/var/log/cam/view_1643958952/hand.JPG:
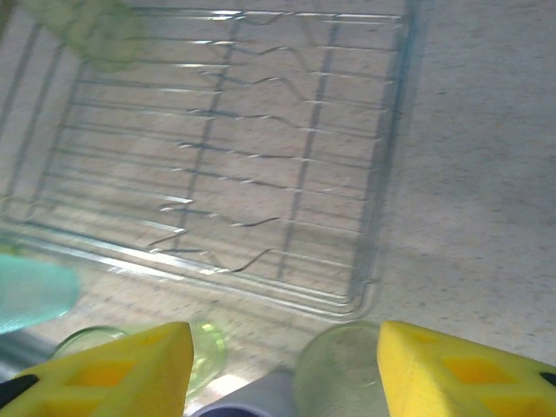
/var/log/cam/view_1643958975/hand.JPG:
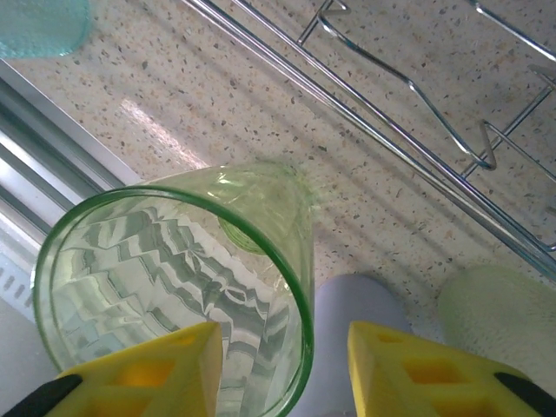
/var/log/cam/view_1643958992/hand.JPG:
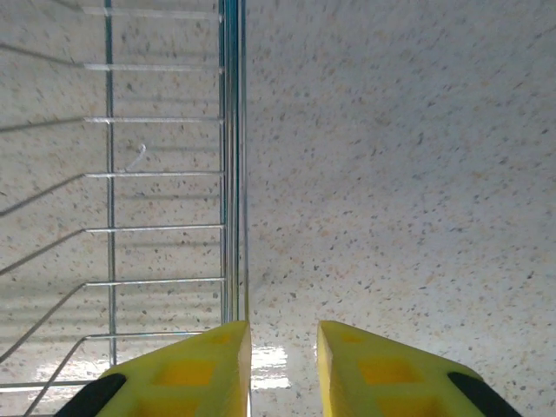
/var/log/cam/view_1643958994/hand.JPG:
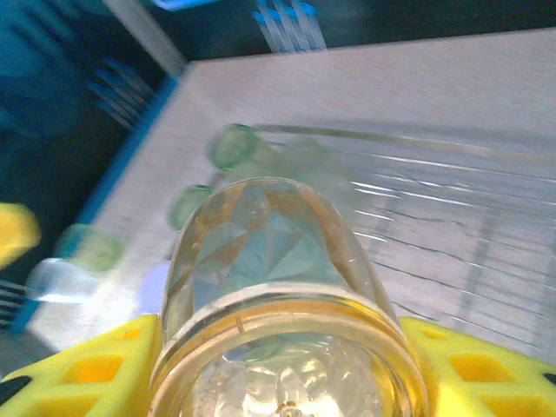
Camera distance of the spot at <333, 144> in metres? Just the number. 0.542
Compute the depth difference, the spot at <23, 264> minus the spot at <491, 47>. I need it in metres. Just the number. 0.203
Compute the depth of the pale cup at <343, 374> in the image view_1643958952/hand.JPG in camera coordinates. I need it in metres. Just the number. 0.199
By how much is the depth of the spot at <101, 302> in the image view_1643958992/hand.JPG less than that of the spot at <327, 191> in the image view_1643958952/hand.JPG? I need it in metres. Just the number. 0.123
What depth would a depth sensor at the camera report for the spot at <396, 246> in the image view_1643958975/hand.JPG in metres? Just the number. 0.219
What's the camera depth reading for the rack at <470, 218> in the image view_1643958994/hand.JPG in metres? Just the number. 0.399
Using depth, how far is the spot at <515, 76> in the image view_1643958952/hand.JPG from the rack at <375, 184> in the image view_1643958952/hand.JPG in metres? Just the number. 0.168
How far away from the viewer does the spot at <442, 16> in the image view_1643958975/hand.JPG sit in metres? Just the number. 0.181
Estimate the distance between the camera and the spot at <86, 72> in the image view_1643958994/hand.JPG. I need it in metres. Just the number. 0.737
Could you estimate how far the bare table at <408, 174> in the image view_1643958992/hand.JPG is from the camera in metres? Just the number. 0.223
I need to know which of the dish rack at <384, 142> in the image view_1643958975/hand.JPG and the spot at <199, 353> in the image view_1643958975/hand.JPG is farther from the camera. dish rack at <384, 142> in the image view_1643958975/hand.JPG
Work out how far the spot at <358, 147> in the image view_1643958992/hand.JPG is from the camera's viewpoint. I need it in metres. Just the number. 0.222
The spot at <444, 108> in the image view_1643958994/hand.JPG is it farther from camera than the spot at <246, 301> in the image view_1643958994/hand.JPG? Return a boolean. True
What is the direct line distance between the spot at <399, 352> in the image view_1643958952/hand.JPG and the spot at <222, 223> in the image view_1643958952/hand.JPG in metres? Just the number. 0.293
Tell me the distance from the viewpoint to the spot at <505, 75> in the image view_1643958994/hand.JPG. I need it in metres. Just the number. 0.469
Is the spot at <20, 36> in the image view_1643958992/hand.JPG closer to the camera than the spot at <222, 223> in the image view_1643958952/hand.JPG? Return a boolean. True
